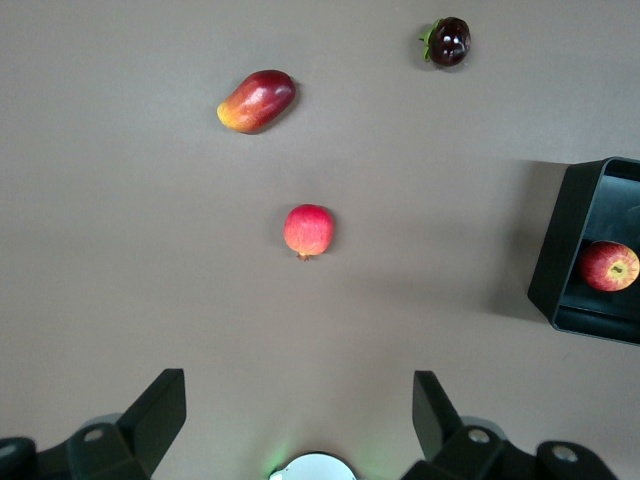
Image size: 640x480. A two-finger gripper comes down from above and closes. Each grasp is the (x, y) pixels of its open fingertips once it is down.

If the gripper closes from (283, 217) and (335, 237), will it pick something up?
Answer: Yes

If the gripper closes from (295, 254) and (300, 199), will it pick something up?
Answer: Yes

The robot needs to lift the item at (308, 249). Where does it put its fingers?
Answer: [[284, 212], [333, 244]]

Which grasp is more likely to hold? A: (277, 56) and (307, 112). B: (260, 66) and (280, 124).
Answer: B

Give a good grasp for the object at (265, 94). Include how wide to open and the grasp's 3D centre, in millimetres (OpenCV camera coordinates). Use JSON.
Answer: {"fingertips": [[240, 79], [278, 125]], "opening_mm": 87, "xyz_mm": [-96, -212, 580]}

